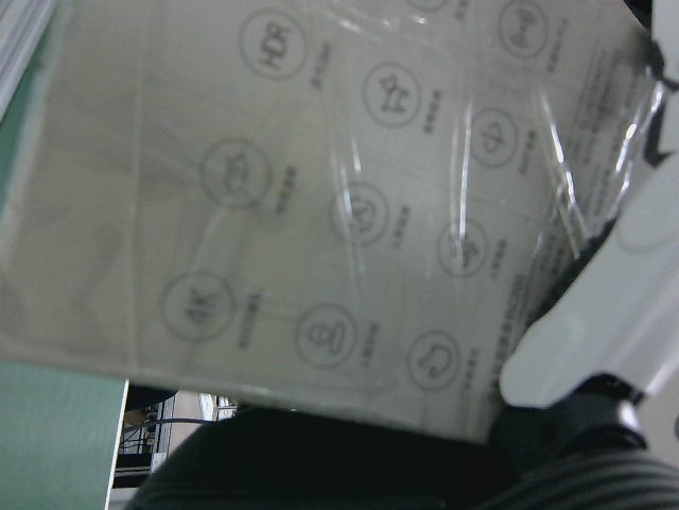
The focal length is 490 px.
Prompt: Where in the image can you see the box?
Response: <318, 213>

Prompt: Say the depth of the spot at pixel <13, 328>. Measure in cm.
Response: About 7 cm.

